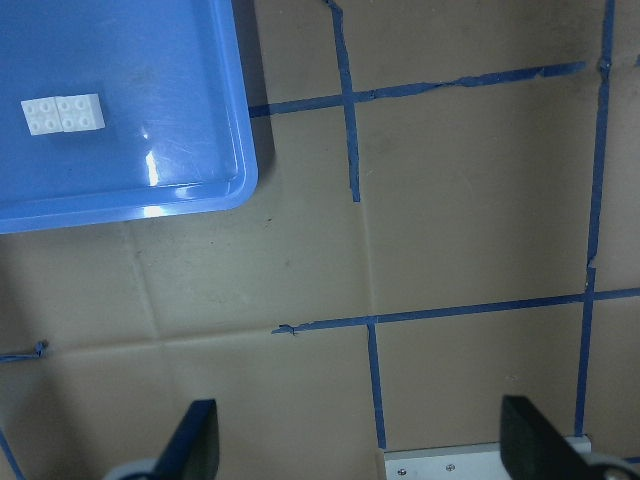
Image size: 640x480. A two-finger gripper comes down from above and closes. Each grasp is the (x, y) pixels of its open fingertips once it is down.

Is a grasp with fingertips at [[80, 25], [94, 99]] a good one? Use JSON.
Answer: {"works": false, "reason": "finger_hits_object"}

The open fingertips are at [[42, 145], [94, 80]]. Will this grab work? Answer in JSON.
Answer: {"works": true}

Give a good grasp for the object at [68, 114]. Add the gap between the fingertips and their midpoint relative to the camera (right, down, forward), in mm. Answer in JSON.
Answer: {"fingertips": [[60, 83], [74, 140]], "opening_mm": 54, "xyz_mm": [-245, -122, 447]}

